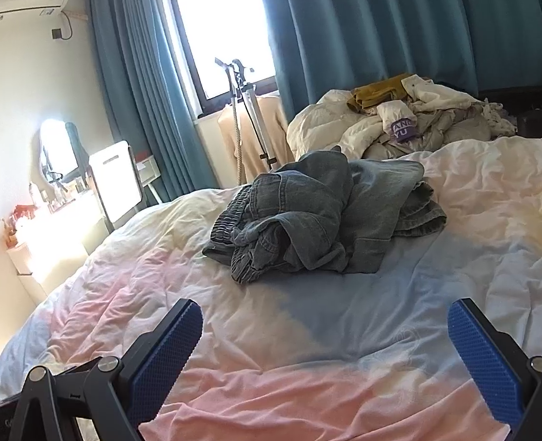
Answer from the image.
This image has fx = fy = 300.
Between the bed at pixel (534,228) and point (341,423), what's the distance, in cm? A rough figure will do. Leave out the unit. 39
Between point (143,91) and point (236,34), what's the distance, in cm? A rough figure will do. Leave out the unit. 73
Between point (467,128) and point (394,212), what's the distance, in cm? A rough figure will do. Leave out the unit. 83
Between point (259,283) and point (272,373), what's the distance, in cm? A rough figure will do. Leave out the unit. 17
Work out how far the bed at pixel (534,228) is from the camera's viewpoint. (Unit: cm) A rough figure will do. Leave out the unit. 31
Depth to point (467,128), please. (Unit: cm) A rough figure will do. Leave out the unit. 91
distance from camera to point (259,283), in cm? A rough figure will do. Leave out the unit. 44
Check which of point (341,423) and point (394,212) is farther from the camera. point (394,212)
